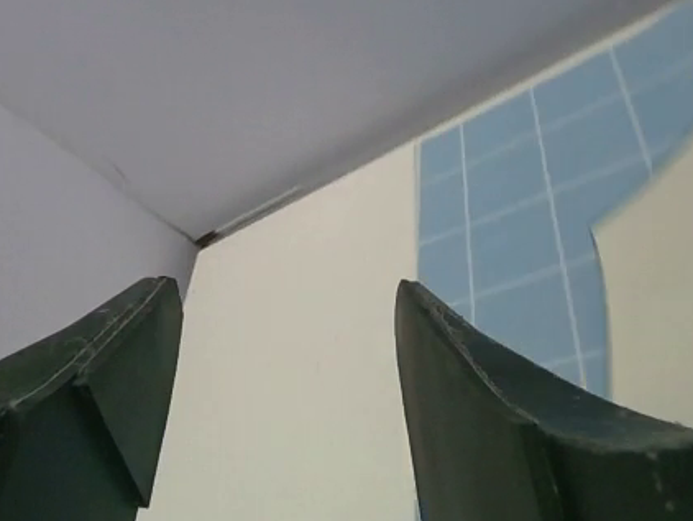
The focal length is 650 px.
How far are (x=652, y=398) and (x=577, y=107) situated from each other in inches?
11.84

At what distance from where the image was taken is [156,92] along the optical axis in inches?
30.47

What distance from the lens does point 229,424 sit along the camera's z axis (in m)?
0.691

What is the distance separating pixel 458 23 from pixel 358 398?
403 mm

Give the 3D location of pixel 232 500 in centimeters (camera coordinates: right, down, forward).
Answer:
(-11.1, 23.0, 62.7)

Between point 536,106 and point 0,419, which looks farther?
point 536,106

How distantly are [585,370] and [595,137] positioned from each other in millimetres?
225

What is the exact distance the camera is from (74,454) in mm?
81

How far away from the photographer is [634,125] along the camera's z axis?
1.839 ft

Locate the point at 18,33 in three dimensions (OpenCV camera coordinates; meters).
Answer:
(-0.386, -0.266, 0.713)

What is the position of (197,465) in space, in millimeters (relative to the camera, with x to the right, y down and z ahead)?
(-159, 217, 688)

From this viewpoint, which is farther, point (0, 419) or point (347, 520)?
point (347, 520)

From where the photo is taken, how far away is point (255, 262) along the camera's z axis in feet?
2.734

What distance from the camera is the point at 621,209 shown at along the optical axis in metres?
0.523

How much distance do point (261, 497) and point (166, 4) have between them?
20.41 inches

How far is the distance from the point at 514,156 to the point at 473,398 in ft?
1.910

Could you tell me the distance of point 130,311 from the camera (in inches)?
4.44

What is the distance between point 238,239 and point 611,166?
19.98 inches

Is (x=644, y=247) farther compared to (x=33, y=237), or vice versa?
(x=33, y=237)

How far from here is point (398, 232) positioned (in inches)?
26.90

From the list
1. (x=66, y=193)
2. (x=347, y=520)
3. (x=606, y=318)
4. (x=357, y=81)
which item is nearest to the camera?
(x=606, y=318)

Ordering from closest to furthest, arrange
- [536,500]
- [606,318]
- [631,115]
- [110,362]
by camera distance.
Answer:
[536,500] < [110,362] < [606,318] < [631,115]

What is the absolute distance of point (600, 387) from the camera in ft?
1.498
